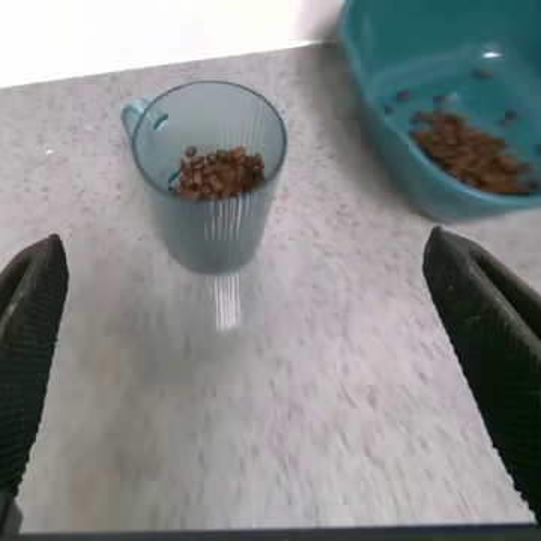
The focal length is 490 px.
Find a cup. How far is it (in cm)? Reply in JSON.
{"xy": [211, 114], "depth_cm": 29.8}
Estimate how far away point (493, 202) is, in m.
0.271
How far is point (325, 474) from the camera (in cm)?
29.0
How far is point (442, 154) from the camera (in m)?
0.369
